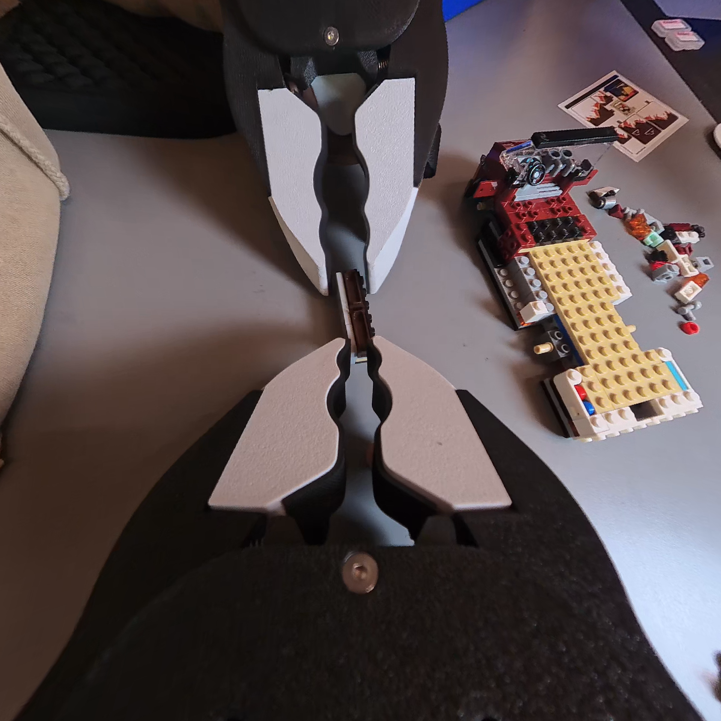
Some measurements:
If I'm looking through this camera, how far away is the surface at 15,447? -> 13.4 centimetres
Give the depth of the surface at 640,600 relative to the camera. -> 13.6 centimetres
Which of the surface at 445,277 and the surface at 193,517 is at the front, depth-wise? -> the surface at 193,517
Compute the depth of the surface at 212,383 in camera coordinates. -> 15.3 centimetres
